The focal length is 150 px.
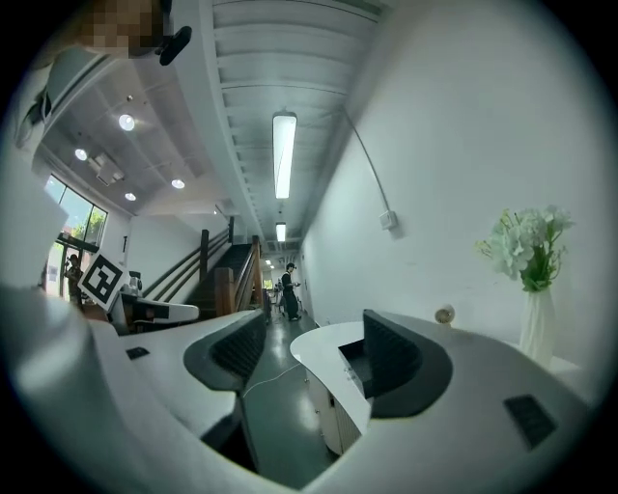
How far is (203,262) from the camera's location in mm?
3303

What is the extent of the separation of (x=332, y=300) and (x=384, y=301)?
1.207 m

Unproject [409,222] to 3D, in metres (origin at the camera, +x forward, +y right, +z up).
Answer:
(0.645, 0.489, 0.098)

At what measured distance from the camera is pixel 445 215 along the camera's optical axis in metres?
0.452

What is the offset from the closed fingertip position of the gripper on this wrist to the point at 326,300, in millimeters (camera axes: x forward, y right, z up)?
(2143, 256, -886)

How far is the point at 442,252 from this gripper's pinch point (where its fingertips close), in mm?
658

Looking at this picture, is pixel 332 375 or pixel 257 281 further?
pixel 257 281

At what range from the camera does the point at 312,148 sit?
5.335 feet

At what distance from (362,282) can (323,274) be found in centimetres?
125.8

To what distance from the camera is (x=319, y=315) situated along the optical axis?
113.99 inches

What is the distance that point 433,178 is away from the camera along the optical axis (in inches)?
18.90

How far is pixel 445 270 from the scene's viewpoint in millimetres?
465

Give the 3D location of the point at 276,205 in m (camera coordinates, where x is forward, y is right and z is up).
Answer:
(2.867, -0.700, 0.732)

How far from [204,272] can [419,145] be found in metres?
4.445

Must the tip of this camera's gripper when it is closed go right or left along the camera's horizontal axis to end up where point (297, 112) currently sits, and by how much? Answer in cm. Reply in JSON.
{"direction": "left", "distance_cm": 12.3}

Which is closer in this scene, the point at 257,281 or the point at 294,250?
the point at 257,281

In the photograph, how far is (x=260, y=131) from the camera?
1.292 metres

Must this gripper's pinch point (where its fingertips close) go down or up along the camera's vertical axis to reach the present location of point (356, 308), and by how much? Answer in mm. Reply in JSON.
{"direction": "down", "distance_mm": 565}

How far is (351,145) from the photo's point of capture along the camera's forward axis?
108.4cm

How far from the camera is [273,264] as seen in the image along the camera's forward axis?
4.621 metres

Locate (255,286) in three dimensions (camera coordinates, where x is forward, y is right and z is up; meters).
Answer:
(3.265, -1.323, -1.041)

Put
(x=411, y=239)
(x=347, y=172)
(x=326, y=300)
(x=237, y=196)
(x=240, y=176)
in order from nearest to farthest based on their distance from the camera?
(x=411, y=239)
(x=347, y=172)
(x=240, y=176)
(x=237, y=196)
(x=326, y=300)

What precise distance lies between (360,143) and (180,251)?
12.215ft

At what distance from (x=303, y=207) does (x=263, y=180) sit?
3.913 ft

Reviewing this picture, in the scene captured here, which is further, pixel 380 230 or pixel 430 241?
pixel 380 230

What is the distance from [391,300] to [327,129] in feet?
5.682

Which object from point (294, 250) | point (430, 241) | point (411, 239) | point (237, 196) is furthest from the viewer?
point (294, 250)
